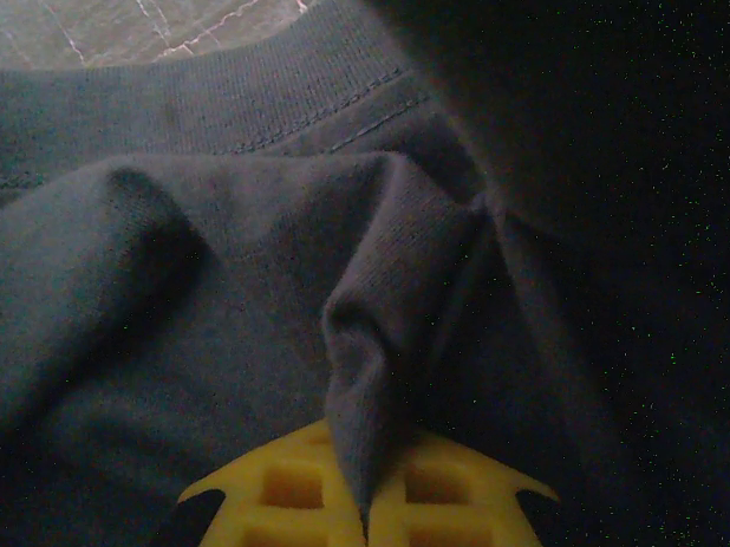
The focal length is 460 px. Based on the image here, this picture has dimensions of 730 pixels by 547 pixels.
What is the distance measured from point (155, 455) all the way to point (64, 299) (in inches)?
1.64

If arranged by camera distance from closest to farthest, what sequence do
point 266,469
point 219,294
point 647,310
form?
point 266,469 → point 647,310 → point 219,294

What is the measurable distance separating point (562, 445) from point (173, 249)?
97 millimetres

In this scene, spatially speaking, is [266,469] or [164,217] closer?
[266,469]

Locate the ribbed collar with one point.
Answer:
(222, 98)

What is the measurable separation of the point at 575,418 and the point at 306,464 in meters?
0.05

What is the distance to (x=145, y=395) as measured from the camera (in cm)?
10.8

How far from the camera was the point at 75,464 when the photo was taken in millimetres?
109

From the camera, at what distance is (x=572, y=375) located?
3.51 inches

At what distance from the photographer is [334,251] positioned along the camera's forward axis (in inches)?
3.85

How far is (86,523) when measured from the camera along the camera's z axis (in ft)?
0.34

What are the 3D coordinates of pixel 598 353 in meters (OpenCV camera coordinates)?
(0.046, 0.016, 0.091)

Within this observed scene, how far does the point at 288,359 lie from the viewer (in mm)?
106

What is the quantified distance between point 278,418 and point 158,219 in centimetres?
5.4

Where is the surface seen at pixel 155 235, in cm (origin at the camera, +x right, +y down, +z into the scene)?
(-5.0, -0.9, 10.9)

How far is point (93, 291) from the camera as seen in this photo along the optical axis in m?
0.11

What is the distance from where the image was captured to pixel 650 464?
0.284 ft

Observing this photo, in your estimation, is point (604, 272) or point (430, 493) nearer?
point (430, 493)
